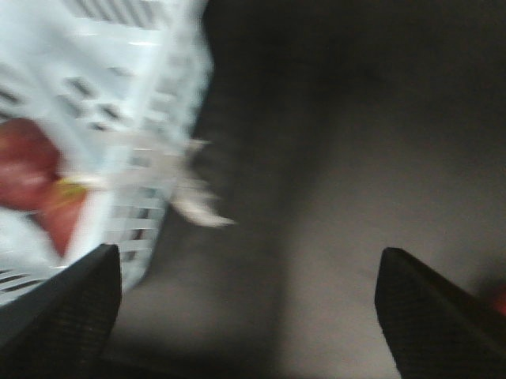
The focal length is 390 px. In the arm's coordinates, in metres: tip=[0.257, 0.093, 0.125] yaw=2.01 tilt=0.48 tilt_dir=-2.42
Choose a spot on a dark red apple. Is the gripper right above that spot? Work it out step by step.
Dark red apple: pixel (62, 204)
Going straight down, the gripper lands at: (287, 234)
Error right in the image ≈ -0.162 m
Error up in the image ≈ 0.023 m
Image right, in the arm's axes = (cos(yaw), sin(yaw)) = (cos(2.01), sin(2.01)) = (-0.425, 0.905)
Image up, in the arm's axes = (-sin(yaw), cos(yaw)) = (-0.905, -0.425)
Move = error right × image right + error up × image up = -0.162 × (-0.425, 0.905) + 0.023 × (-0.905, -0.425) = (0.048, -0.156) m
New position = tip + move = (0.257, 0.093) + (0.048, -0.156) = (0.305, -0.063) m
Distance to move = √(0.048² + (-0.156)²) = 0.163 m
Lined up (within 0.02 m)? 0.163 ≥ 0.02, so no
